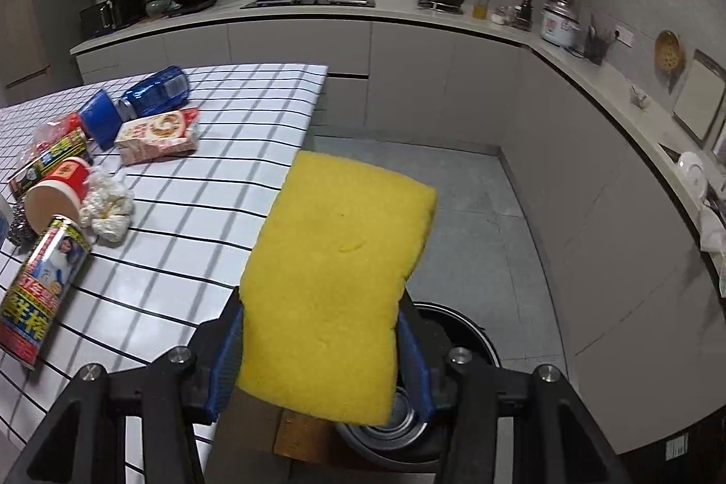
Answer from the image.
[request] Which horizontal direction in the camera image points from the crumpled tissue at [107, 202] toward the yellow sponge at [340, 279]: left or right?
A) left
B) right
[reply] B
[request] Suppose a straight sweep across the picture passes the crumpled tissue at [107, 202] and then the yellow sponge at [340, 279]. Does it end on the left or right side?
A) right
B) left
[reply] A
